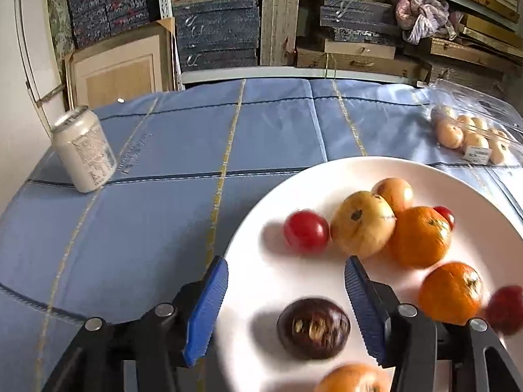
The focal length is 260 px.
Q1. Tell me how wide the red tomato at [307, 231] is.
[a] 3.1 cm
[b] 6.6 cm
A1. a

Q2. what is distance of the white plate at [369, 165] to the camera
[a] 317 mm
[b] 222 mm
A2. b

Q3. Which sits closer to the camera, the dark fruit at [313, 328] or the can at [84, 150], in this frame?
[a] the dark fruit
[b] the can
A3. a

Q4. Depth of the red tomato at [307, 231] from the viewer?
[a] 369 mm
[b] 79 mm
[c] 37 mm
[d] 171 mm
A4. d

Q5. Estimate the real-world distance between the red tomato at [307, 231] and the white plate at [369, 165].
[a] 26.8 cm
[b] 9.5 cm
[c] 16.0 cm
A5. b

